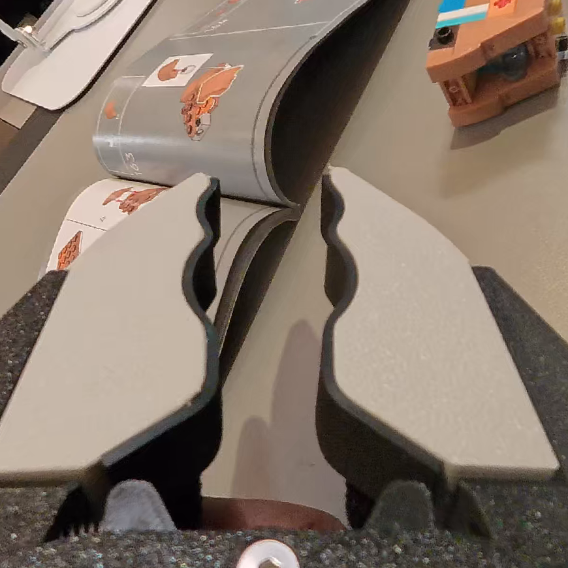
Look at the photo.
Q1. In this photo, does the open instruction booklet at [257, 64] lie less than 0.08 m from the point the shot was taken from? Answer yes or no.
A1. no

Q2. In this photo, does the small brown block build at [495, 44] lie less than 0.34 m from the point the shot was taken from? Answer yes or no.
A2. yes

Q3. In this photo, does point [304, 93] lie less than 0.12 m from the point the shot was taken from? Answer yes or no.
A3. no

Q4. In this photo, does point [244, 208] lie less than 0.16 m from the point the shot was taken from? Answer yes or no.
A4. no

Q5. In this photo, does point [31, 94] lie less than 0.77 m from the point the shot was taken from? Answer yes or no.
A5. yes

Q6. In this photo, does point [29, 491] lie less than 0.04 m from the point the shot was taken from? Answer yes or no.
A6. no

